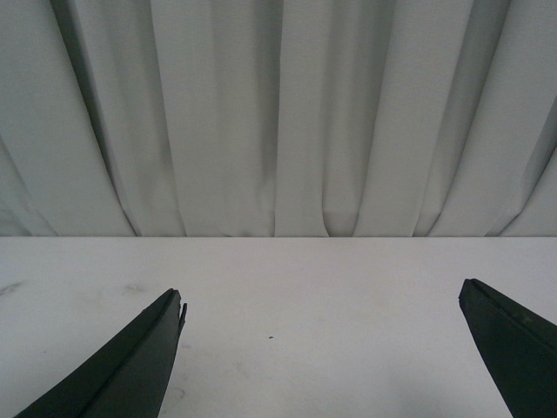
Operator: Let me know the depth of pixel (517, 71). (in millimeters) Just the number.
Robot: 377
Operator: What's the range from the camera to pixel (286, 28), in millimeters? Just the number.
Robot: 361
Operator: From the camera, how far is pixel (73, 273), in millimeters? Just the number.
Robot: 501
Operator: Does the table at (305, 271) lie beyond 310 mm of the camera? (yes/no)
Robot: Yes
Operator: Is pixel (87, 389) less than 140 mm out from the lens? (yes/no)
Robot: Yes
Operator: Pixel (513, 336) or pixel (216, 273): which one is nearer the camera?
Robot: pixel (513, 336)
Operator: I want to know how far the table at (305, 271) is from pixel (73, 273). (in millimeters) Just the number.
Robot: 338
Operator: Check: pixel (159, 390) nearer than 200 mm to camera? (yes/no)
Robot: Yes
